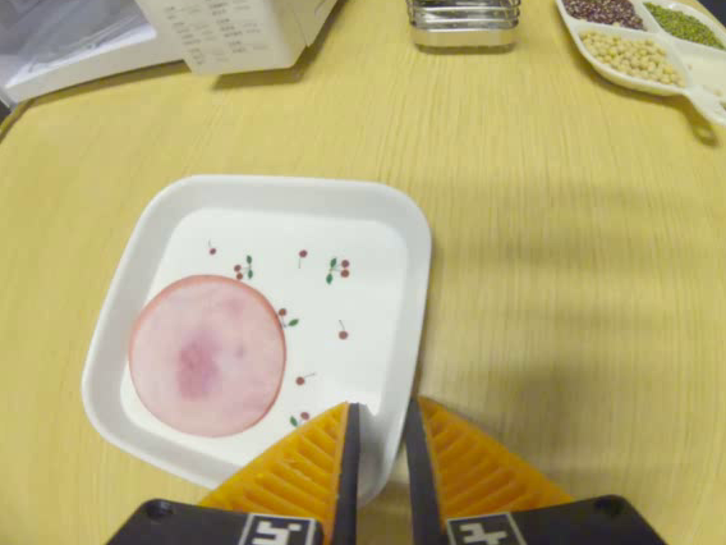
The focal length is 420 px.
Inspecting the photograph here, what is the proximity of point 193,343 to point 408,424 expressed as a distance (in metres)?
0.10

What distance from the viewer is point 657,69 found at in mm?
174

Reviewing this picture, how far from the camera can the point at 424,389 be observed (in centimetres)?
15.3

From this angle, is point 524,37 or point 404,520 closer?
point 404,520

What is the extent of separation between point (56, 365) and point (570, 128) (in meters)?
0.33

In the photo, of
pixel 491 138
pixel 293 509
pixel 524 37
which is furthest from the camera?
pixel 524 37

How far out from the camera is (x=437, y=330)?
16.2 centimetres

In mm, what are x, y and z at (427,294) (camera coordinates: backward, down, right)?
(-168, 11, 27)

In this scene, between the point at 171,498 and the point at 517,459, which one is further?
the point at 171,498

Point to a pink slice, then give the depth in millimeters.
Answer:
(207, 356), 163 millimeters

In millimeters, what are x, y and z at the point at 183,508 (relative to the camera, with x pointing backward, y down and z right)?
(-70, 60, -40)

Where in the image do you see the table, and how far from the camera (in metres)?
[596, 289], 0.154 metres

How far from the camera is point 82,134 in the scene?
0.883 ft

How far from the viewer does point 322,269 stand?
17.8 cm

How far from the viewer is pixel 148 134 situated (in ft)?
0.81

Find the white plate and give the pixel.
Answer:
[366, 264]

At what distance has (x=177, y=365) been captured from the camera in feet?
0.54

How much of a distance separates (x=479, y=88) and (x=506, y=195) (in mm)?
86

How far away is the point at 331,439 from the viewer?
122mm

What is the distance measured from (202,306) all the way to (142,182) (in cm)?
12.0
